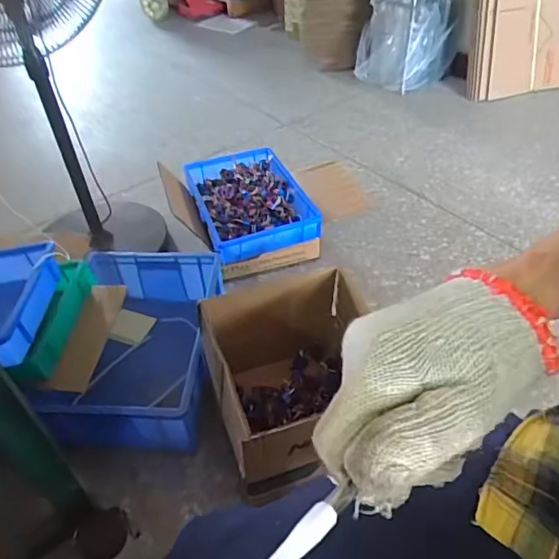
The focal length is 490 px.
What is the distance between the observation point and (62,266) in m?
1.118

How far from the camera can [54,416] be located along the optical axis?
92.7 centimetres

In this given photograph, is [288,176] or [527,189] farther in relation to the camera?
[527,189]

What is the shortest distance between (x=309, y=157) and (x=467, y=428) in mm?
1800

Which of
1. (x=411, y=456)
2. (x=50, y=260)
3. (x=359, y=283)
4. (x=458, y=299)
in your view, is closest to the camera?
(x=411, y=456)

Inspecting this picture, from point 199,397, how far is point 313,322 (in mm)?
307

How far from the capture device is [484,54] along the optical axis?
6.936 feet

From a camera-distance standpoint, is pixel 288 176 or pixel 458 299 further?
pixel 288 176

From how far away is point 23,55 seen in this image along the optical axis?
1.095 metres

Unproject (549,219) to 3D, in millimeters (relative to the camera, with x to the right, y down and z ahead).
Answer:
(834, -186, 1526)

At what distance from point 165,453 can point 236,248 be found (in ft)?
1.685

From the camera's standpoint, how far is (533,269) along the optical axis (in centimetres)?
26.8

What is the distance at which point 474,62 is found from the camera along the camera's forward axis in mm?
2123

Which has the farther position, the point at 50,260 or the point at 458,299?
the point at 50,260

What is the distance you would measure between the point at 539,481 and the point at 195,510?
30.12 inches

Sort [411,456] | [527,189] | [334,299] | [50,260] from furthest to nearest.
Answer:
[527,189]
[334,299]
[50,260]
[411,456]

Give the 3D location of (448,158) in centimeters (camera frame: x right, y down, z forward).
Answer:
(61.9, -44.3, 181.8)

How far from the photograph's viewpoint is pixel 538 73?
6.888 ft

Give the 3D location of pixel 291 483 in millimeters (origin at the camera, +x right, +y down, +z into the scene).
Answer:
(23, 372, 902)

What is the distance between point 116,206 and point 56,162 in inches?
13.14

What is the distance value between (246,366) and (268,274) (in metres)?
0.362

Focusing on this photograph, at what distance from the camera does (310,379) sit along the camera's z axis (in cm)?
111.2

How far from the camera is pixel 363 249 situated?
149.3cm
